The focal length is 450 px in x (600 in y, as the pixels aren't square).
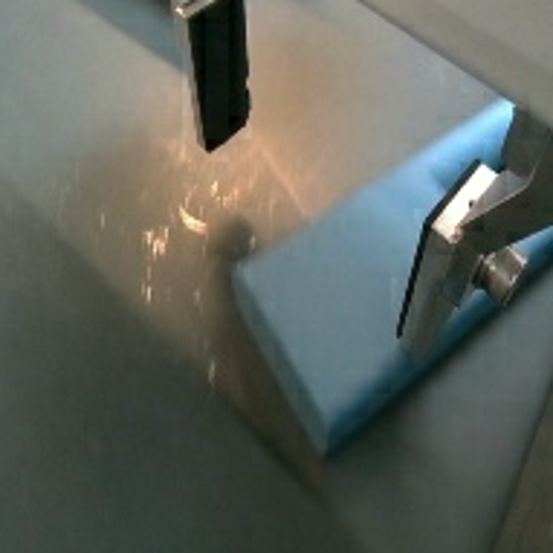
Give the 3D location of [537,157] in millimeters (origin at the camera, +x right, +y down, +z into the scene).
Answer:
(51, -17, 86)

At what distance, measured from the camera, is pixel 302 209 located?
0.183 m

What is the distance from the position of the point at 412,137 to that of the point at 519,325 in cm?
8.1

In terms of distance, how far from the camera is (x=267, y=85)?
22.3cm

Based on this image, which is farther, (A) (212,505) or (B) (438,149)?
(B) (438,149)

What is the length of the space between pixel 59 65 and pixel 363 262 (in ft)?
0.581

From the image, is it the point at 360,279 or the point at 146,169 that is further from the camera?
the point at 146,169

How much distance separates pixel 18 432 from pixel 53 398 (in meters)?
0.013

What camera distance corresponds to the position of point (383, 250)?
14.7 centimetres

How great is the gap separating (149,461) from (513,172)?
91 mm

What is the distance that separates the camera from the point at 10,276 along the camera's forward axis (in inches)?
5.07

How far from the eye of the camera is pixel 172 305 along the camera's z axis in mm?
160

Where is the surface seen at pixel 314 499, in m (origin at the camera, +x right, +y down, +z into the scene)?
(0.011, 0.048, 0.128)

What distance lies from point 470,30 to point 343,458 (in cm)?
9.6

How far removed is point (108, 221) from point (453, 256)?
0.131m

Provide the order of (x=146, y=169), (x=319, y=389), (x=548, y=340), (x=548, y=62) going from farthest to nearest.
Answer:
(x=146, y=169) → (x=548, y=340) → (x=319, y=389) → (x=548, y=62)

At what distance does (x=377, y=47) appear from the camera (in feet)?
0.785

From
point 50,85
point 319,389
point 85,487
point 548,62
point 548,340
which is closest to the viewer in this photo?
point 548,62

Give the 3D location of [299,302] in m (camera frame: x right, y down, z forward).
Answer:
(0.007, 0.006, 0.137)

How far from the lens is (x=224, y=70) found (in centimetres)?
15.1

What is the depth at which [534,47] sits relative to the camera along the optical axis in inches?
2.42

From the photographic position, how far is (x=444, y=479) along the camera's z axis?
13.1 centimetres
